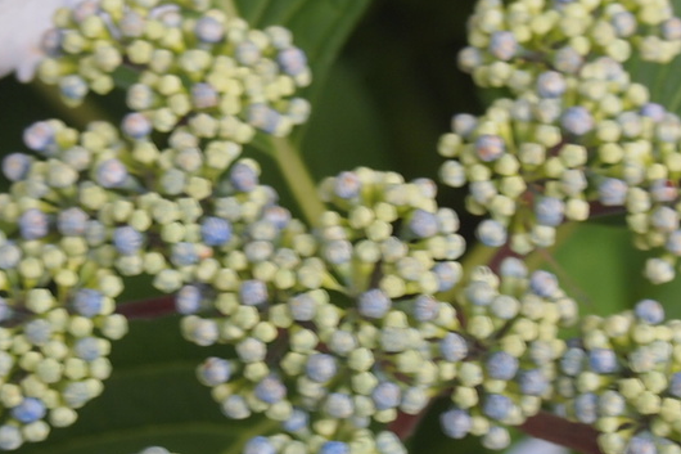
Question: What's the distance from my viewpoint to the cluster of unopened bud @ <175, 52>? Report lengths in cm. Digits only.
Answer: 17.9

